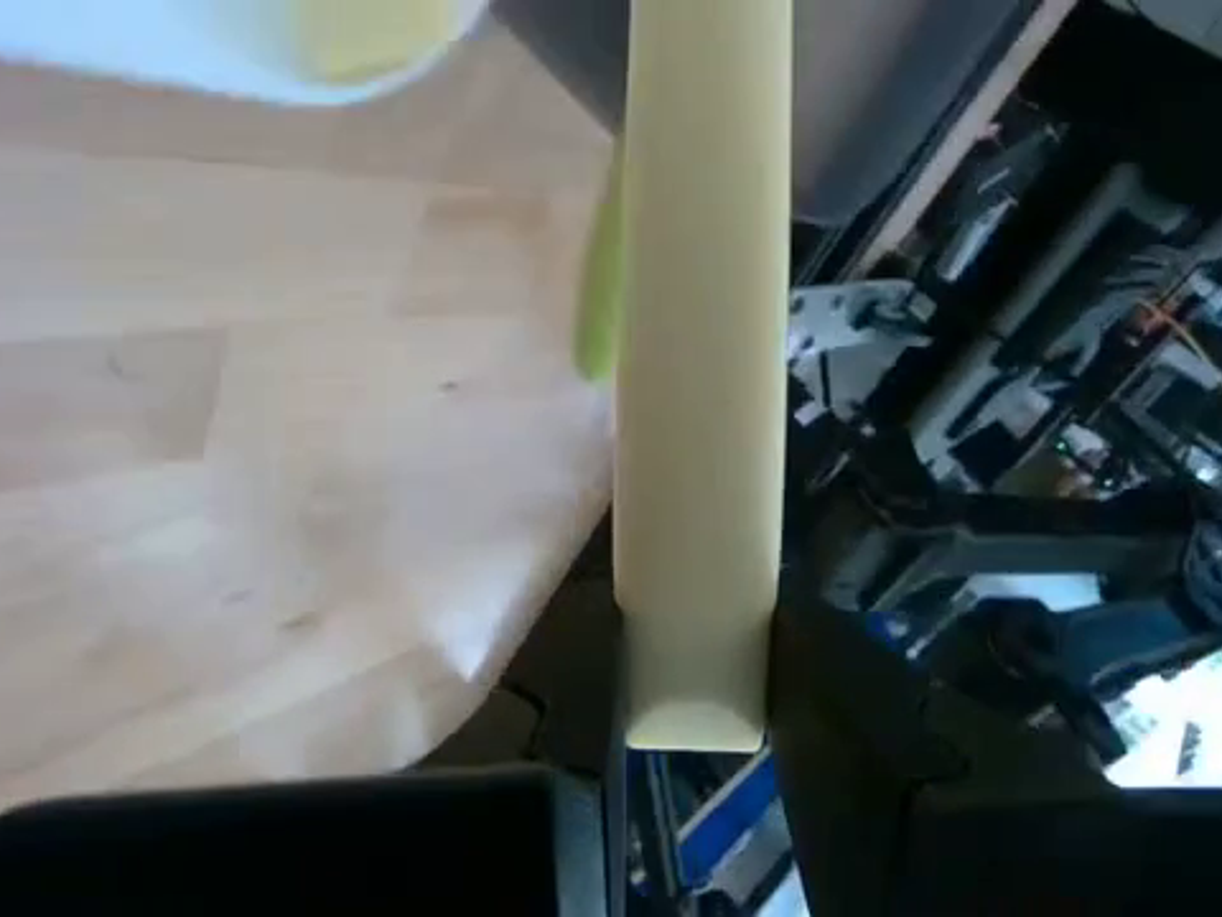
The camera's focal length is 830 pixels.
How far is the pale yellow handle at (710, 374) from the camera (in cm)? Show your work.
Actual span ~ 1.8 cm
Endpoints: (619, 372), (785, 376)
Apparent span = sqrt((785 - 619)**2 + (376 - 372)**2) = 166 px
Depth = focal length * actual span / apparent span = 830 * 1.8 / 166 = 9.0 cm
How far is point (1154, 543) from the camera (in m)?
0.492
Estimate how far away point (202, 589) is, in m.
0.277
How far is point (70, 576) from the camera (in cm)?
23.1
